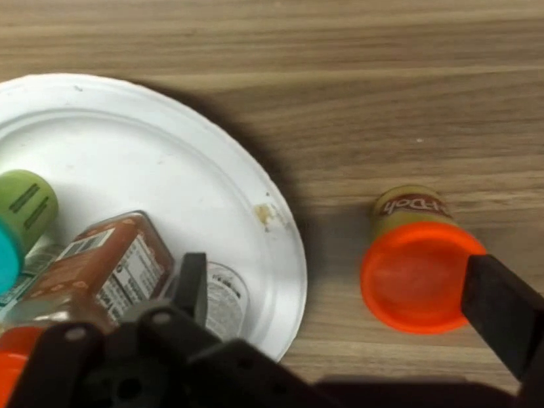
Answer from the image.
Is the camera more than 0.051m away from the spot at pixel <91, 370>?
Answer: Yep
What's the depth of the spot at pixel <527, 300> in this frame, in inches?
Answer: Around 5.1in
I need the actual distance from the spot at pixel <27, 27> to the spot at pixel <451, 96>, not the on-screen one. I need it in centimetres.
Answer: Around 19.9cm
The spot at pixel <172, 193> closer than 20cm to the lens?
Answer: Nope
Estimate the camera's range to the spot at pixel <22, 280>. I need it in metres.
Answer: Around 0.245m
